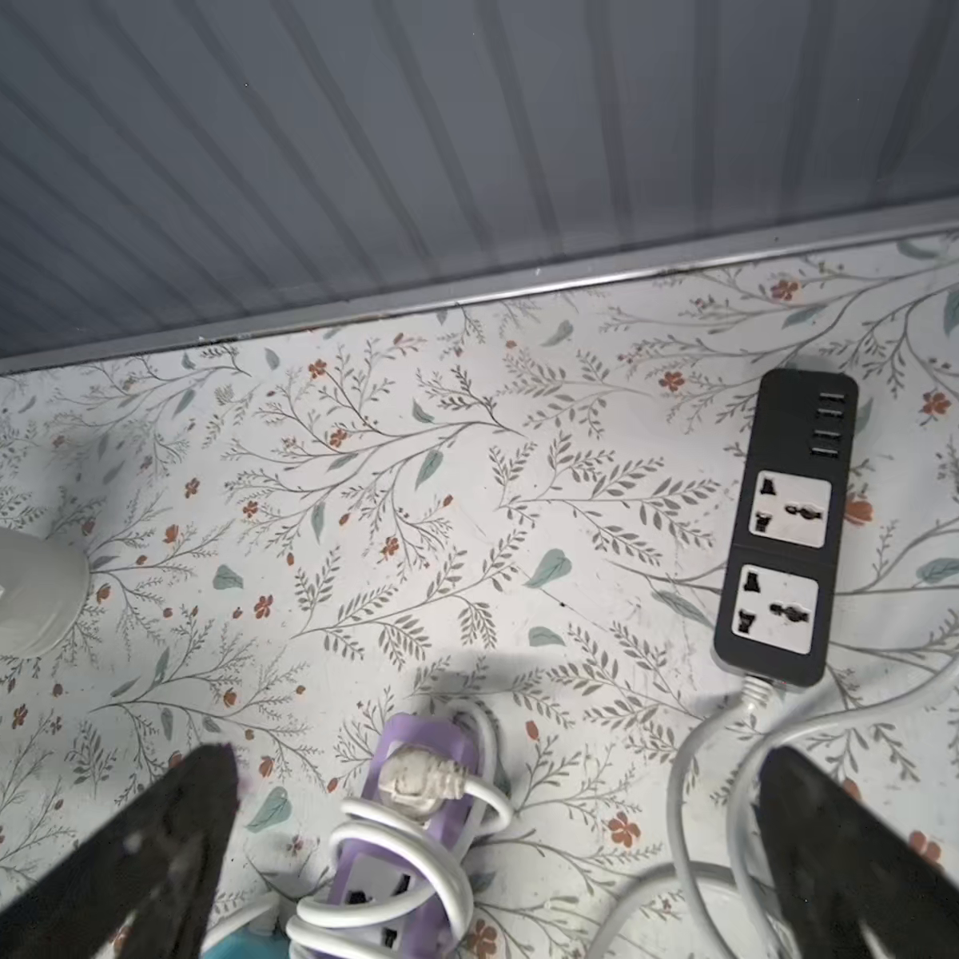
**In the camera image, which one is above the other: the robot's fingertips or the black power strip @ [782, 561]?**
The black power strip @ [782, 561]

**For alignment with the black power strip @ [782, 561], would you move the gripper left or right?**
Right

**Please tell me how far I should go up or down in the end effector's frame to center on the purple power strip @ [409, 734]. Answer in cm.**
Down 16.0 cm

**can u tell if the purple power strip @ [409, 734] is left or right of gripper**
Left

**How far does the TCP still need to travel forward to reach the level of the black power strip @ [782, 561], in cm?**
16.1 cm

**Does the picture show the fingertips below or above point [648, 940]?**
Above

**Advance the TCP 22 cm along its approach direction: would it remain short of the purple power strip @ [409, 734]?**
No

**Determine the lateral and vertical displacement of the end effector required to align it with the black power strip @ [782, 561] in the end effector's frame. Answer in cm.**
Right 14.0 cm, down 7.1 cm

